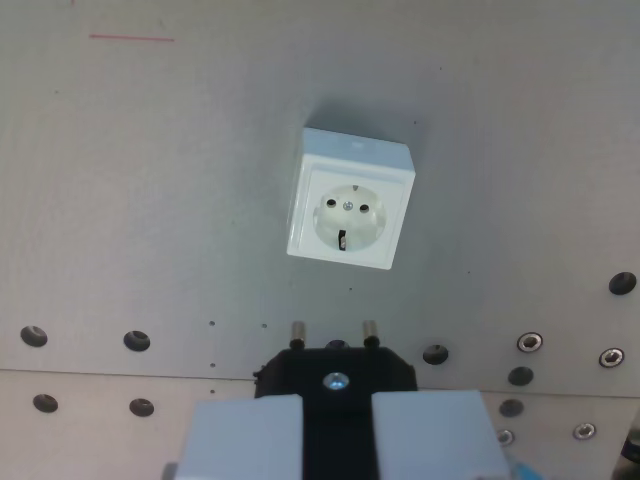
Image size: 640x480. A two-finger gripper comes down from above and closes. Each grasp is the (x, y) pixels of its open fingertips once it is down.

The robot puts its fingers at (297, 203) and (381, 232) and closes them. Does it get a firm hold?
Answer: No

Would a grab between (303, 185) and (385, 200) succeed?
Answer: No

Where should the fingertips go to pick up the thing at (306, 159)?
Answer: [[274, 182], [413, 204]]

